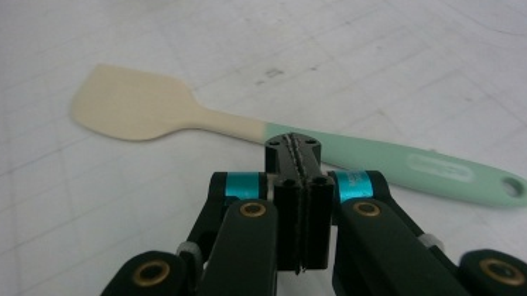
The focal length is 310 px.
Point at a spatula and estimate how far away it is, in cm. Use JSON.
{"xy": [134, 105], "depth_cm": 15.6}
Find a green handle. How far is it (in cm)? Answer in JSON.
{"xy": [425, 171], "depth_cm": 12.1}
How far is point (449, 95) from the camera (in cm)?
14.3
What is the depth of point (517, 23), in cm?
16.4
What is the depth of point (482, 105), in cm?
13.9
